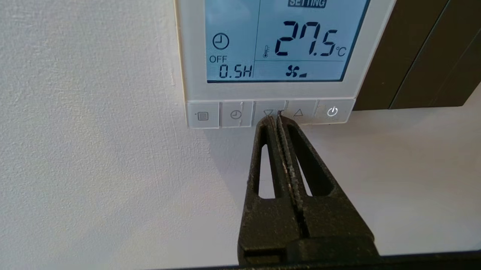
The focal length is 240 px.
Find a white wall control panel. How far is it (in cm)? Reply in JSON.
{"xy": [191, 56], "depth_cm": 10.1}
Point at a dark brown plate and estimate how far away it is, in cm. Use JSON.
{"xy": [417, 56], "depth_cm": 12.4}
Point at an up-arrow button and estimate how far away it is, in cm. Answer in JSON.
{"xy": [298, 113], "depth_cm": 12.3}
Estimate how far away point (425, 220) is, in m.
0.25
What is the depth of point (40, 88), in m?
0.12
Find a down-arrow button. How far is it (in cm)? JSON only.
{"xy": [268, 113], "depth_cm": 12.0}
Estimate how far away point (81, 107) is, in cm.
12.4
